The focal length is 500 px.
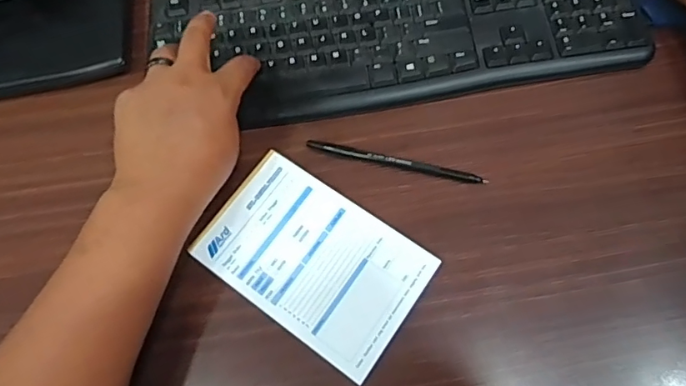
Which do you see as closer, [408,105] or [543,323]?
[543,323]

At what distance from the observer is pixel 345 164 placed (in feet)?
1.348

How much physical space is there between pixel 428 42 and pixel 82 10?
0.337 m

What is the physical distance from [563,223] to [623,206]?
5.2cm

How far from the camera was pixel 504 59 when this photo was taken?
0.418 metres

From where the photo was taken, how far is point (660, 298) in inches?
14.04

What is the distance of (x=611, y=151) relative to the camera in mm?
398

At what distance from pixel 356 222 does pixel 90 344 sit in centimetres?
19.2

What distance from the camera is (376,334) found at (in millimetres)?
361

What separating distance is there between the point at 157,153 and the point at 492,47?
0.285 metres

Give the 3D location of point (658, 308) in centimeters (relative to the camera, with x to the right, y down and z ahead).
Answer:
(23.5, 8.5, 35.5)

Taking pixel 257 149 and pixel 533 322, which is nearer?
pixel 533 322

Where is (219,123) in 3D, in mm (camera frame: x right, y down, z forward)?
(-88, -50, 363)

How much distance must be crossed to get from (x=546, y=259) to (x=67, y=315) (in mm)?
325

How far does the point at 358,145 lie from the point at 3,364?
274 millimetres

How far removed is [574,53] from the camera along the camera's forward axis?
411 millimetres

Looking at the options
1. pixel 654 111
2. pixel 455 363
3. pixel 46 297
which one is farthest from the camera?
pixel 654 111

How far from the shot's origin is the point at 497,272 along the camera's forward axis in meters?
0.373

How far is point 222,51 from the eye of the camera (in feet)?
1.467

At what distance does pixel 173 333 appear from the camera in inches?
15.37

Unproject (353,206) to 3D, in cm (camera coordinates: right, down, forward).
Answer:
(0.9, 1.0, 39.6)

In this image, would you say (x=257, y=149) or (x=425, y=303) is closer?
(x=425, y=303)

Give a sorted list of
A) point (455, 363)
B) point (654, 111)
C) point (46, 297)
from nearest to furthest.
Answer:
1. point (46, 297)
2. point (455, 363)
3. point (654, 111)
